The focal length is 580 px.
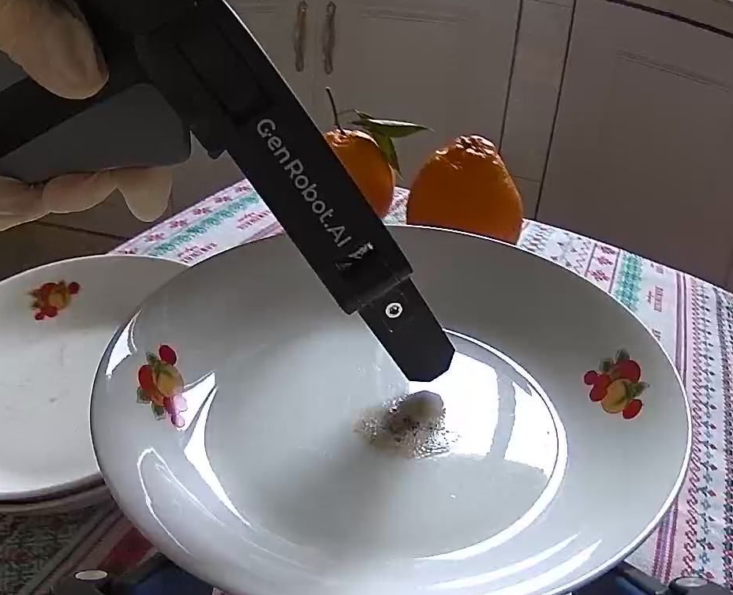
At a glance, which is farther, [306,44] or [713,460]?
[306,44]

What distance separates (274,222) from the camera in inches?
18.32

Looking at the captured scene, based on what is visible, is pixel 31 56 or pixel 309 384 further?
pixel 309 384

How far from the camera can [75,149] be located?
16.3cm

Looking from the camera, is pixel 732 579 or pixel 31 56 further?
pixel 732 579

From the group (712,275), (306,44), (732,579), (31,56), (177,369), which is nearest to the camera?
(31,56)

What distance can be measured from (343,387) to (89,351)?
19.1cm

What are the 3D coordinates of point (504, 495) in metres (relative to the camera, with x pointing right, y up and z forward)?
(0.036, -0.051, 0.144)

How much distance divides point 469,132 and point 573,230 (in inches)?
10.15

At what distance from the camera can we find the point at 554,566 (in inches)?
4.34

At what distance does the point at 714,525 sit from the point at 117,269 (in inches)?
13.30

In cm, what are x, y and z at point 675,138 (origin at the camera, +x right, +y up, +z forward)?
(51.0, 29.0, 87.6)

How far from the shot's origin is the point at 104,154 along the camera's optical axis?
0.17 meters

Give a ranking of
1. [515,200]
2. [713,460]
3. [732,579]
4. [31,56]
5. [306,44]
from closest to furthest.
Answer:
[31,56], [732,579], [713,460], [515,200], [306,44]

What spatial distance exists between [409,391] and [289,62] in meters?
1.06

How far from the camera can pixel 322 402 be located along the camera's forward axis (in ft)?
0.56

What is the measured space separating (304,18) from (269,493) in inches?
42.35

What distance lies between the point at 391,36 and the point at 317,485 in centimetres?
100.0

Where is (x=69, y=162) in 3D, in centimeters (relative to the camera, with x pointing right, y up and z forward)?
(-9.2, 4.6, 16.6)

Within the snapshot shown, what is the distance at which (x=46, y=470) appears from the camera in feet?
0.73

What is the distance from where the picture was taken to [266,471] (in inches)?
5.85

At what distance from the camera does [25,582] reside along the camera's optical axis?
0.587 feet

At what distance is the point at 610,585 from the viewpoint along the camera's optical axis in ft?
0.32
